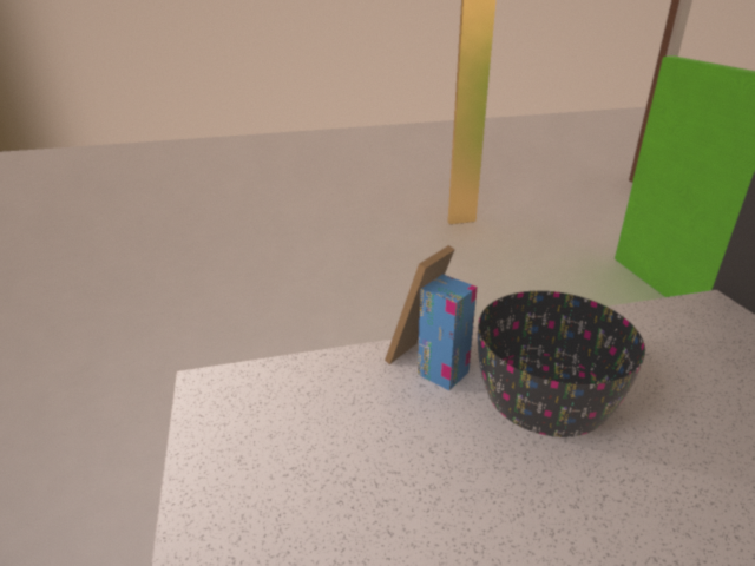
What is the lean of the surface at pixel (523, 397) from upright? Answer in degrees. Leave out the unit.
9
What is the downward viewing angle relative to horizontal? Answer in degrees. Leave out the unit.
30
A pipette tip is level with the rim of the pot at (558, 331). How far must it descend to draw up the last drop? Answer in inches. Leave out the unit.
5.0
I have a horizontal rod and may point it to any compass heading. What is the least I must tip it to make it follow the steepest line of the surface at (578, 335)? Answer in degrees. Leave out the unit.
77
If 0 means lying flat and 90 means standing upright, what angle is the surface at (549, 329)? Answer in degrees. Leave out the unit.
77
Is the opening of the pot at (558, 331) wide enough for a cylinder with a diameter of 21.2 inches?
no
